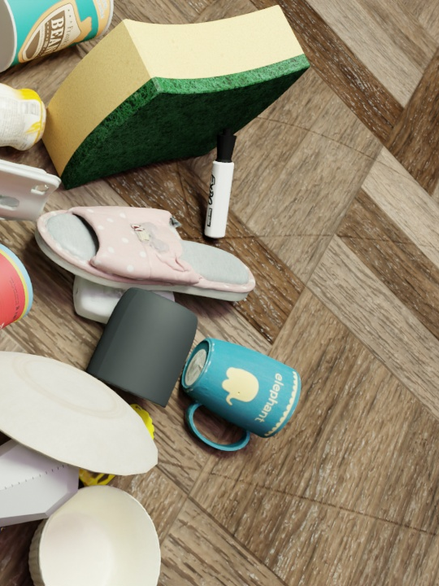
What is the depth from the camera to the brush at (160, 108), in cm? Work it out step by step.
Edges: (43, 134), (309, 66)
Real span parallel to the image plane ~ 29.4 cm
Span in the image = sqrt((309 - 43)**2 + (134 - 66)**2) = 275 px
Focal length ~ 750 px
Depth = focal length * real span / span in the image = 750 * 29.4 / 275 = 80.2 cm
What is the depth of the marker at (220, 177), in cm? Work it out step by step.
Edges: (228, 129), (213, 238)
Real span parallel to the image plane ~ 12.9 cm
Span in the image = sqrt((228 - 213)**2 + (238 - 129)**2) = 110 px
Depth = focal length * real span / span in the image = 750 * 12.9 / 110 = 88.0 cm
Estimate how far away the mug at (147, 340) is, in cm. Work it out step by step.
Edges: (166, 298), (124, 391)
Real span parallel to the image plane ~ 10.2 cm
Span in the image = sqrt((166 - 124)**2 + (391 - 298)**2) = 102 px
Depth = focal length * real span / span in the image = 750 * 10.2 / 102 = 75.0 cm
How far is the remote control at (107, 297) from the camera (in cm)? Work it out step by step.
Edges: (73, 283), (173, 301)
Real span parallel to the image plane ~ 10.7 cm
Span in the image = sqrt((173 - 73)**2 + (301 - 283)**2) = 102 px
Depth = focal length * real span / span in the image = 750 * 10.7 / 102 = 78.7 cm
